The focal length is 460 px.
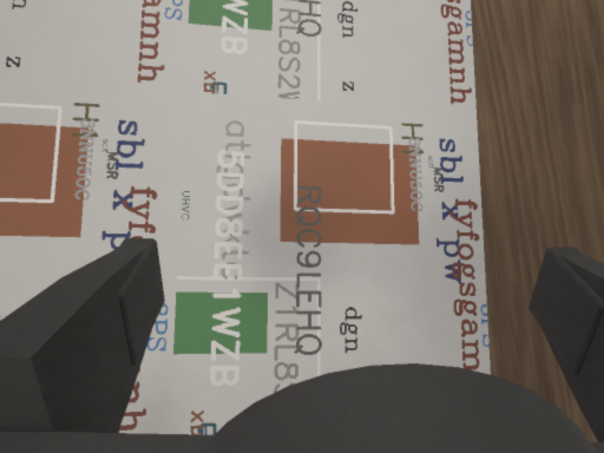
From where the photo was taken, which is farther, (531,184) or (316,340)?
(531,184)

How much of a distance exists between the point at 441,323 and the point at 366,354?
3.2 centimetres

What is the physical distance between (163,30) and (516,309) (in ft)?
0.581

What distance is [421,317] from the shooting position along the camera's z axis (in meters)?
0.176

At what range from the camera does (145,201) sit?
0.549 feet

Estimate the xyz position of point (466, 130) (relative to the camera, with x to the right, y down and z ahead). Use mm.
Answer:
(69, -40, 191)

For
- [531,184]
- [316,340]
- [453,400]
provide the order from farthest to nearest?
1. [531,184]
2. [316,340]
3. [453,400]

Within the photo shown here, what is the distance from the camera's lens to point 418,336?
17.5cm

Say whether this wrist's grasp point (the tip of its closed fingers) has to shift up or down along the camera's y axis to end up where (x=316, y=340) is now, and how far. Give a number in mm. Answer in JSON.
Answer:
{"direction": "down", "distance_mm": 29}

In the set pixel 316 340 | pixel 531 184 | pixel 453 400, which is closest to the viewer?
pixel 453 400

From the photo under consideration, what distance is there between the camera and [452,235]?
0.601 ft

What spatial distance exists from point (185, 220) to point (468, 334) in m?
0.117

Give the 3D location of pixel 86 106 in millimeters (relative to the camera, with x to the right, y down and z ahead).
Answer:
(-80, -44, 169)

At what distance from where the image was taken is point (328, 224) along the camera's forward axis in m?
0.176

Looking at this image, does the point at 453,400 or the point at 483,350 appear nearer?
the point at 453,400

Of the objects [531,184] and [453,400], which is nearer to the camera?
[453,400]

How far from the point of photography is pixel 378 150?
0.184 m

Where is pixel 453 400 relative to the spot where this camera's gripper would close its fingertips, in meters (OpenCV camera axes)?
(0.003, 0.005, -0.074)

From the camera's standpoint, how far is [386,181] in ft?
0.598

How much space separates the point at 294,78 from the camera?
183 millimetres

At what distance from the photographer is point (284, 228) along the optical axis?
0.173 m

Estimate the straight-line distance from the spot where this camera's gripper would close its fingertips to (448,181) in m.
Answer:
0.085

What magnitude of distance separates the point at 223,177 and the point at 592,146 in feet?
0.521

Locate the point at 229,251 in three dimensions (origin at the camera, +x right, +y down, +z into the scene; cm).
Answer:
(-2.7, 0.9, 16.9)

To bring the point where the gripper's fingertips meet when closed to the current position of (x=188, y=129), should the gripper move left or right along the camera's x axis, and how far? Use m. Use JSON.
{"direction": "left", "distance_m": 0.056}

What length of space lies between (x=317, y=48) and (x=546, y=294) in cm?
12.6

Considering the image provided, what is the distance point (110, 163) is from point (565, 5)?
0.209m
